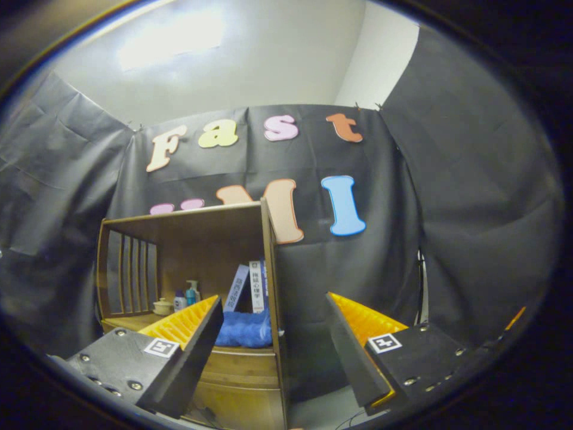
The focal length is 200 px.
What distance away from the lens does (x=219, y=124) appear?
1.013 m

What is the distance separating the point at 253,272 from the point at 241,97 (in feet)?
7.220

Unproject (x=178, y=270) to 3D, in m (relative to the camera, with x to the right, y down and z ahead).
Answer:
(-0.456, 0.266, 0.705)

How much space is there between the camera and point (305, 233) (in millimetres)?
775

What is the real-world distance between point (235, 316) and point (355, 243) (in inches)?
21.45

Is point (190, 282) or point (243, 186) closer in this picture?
point (190, 282)

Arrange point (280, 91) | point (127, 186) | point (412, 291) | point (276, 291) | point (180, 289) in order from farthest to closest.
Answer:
point (280, 91)
point (127, 186)
point (412, 291)
point (180, 289)
point (276, 291)

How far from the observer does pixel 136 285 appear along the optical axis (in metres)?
0.534

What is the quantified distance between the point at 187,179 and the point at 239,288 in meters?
0.670

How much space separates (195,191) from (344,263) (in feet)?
2.466

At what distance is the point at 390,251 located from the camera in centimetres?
72.1

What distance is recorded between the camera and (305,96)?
190.0 cm

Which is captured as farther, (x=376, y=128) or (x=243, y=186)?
(x=376, y=128)

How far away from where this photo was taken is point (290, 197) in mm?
826

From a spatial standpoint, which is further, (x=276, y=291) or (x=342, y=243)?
(x=342, y=243)

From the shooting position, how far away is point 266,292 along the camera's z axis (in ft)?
1.661

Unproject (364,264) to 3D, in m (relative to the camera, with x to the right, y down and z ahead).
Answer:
(0.310, 0.218, 0.707)

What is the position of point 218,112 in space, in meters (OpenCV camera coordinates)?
(-0.433, -0.788, 1.073)

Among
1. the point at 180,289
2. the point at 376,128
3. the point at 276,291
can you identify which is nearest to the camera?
the point at 276,291

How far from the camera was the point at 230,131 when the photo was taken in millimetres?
986

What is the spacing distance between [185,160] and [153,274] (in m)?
0.683

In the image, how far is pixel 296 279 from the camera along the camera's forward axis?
0.706 m

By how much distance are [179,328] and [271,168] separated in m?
0.867
